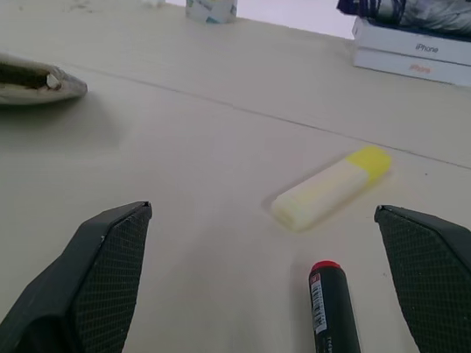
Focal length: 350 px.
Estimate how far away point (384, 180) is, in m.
0.25
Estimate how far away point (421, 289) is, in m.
0.08
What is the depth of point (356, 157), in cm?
25.0
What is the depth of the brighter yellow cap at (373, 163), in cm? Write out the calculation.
Actual size ~ 2.5 cm
Opposite edges: (359, 150), (384, 173)
Apparent size = sqrt((384 - 359)**2 + (173 - 150)**2) = 34 px
Distance = focal length * actual size / apparent size = 350 * 2.5 / 34 = 25.7 cm
